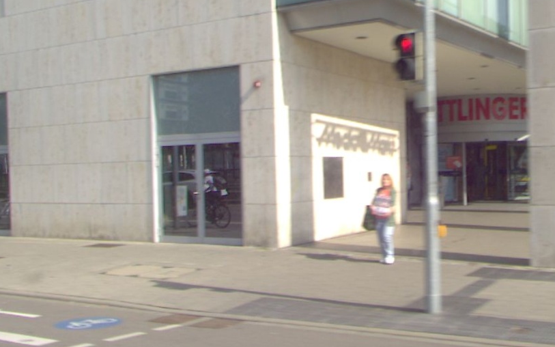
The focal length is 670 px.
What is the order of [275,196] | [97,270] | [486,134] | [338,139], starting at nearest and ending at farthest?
1. [97,270]
2. [275,196]
3. [338,139]
4. [486,134]

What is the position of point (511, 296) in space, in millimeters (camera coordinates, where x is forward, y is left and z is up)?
(8403, -3042, -1538)

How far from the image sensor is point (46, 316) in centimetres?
897

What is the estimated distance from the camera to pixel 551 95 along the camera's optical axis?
10.2m

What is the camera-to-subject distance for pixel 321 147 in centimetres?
1478

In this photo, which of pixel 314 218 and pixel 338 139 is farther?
pixel 338 139

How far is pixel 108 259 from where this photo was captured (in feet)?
44.3

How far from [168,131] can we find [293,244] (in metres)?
3.77

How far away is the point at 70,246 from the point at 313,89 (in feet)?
21.2

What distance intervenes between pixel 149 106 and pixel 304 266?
226 inches

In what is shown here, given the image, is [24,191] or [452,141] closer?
[24,191]

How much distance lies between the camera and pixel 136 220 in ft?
51.2

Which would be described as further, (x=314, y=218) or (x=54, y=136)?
(x=54, y=136)

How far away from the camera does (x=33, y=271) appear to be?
1257 cm

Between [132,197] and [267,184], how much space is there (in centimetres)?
379

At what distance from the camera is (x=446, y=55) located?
630 inches

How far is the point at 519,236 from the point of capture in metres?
15.1

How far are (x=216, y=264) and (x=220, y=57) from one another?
171 inches

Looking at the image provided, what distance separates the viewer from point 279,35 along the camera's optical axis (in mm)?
13508

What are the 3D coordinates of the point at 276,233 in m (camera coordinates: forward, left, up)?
(13.38, 0.00, -1.15)

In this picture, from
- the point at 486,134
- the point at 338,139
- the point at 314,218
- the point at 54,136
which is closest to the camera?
the point at 314,218

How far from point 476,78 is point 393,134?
443 cm

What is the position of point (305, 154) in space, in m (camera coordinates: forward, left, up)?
(14.22, -0.61, 0.40)
